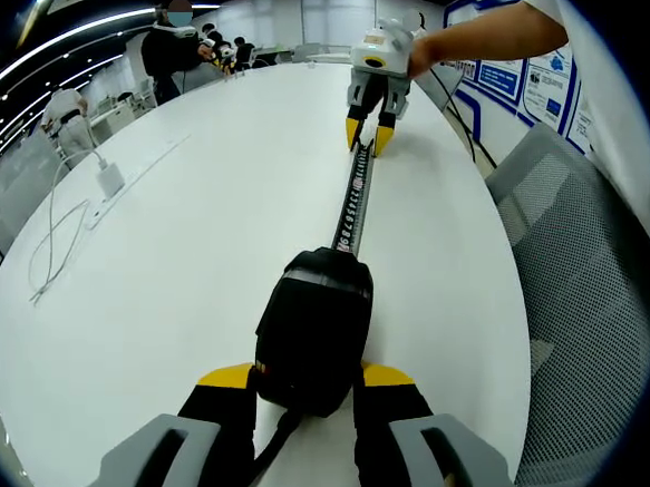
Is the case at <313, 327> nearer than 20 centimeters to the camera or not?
yes
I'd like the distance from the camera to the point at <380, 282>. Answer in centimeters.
about 19.0 centimeters
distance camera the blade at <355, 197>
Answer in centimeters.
about 24.8 centimeters
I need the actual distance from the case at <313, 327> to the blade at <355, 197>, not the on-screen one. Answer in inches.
about 7.4 inches
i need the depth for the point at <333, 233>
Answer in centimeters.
about 22.5 centimeters
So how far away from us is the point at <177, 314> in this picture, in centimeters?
about 16.3 centimeters
